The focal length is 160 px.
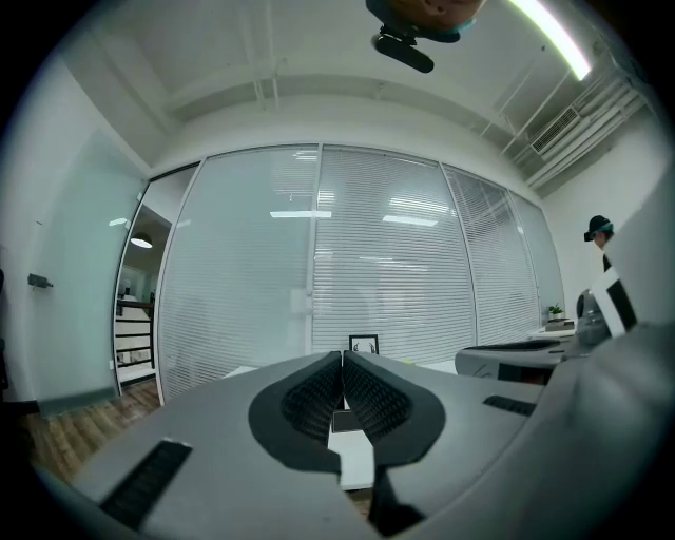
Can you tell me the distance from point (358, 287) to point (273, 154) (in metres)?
1.28

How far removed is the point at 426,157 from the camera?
3.861 ft

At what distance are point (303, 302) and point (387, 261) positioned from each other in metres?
0.54

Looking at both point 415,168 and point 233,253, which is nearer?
point 233,253

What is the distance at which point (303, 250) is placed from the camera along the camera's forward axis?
90.7 centimetres

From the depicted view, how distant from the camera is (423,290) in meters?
0.90

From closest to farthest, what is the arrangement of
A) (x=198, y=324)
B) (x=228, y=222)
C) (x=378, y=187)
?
1. (x=198, y=324)
2. (x=228, y=222)
3. (x=378, y=187)

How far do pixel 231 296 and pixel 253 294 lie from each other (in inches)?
5.72

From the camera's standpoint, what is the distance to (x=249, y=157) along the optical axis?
1.09 meters

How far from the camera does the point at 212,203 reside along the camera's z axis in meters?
0.95

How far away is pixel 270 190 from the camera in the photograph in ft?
3.29

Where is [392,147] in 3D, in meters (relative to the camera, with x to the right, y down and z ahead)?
(0.479, -1.142, 1.197)

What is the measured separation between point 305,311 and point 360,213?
2.279 feet

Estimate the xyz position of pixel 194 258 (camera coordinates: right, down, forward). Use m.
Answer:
(-0.982, -0.085, 0.847)

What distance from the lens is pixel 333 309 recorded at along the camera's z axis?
0.84 meters

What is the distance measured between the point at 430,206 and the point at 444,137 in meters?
1.27

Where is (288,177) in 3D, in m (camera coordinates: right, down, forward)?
(-0.382, -0.691, 1.037)

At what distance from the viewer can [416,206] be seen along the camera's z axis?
3.433ft

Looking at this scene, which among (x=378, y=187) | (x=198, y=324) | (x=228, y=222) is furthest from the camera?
(x=378, y=187)

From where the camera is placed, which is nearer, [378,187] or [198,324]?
[198,324]

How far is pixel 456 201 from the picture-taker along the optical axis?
108.4cm

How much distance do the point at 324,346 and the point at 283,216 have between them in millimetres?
816

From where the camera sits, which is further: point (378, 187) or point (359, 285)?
point (378, 187)
